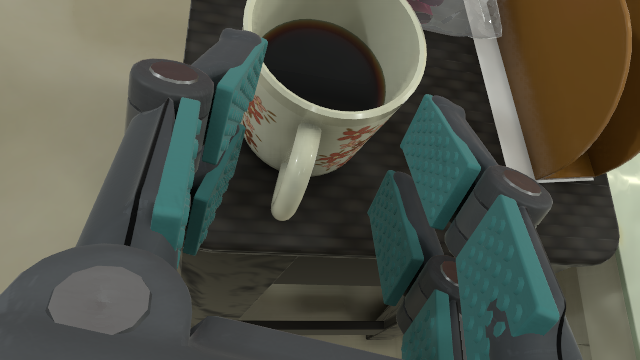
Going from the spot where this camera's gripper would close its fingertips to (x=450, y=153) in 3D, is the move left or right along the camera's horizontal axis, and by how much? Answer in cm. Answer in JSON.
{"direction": "right", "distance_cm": 3.2}

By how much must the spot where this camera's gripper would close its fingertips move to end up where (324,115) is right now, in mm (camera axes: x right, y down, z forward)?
(1, -21, 49)

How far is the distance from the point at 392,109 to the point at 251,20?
0.242 feet

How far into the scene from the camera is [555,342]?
6.1 cm

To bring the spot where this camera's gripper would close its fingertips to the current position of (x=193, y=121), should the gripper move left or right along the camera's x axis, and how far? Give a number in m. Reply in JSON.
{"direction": "left", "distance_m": 0.022}

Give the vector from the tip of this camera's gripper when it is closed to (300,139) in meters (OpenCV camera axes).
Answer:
(-0.009, -0.011, 0.054)

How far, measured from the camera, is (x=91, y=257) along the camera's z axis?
0.134ft

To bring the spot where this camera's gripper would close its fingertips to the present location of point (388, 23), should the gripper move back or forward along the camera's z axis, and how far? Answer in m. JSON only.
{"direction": "forward", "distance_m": 0.093}

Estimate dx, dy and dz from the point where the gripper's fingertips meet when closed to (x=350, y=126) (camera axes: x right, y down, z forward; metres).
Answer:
(0.013, -0.018, 0.060)

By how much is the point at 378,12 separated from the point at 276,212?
0.12m

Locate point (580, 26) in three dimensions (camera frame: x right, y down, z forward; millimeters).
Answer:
(168, -99, 269)

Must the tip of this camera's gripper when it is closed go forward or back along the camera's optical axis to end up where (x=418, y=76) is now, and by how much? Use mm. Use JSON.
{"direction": "forward", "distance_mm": 66}

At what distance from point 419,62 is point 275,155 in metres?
0.09

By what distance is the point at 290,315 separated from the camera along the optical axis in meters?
0.69

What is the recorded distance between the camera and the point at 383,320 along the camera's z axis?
0.62 meters

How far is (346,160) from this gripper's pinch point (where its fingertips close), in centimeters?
12.8

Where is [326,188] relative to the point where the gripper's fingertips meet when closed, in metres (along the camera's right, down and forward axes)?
(0.003, 0.012, 0.141)

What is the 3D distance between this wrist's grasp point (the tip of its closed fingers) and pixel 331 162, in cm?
11.1

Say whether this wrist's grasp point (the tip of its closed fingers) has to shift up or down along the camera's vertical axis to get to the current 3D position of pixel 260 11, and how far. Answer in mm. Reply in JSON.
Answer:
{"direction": "up", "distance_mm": 76}

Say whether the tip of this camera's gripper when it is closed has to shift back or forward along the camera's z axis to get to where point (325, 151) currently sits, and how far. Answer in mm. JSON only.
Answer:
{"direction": "forward", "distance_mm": 90}
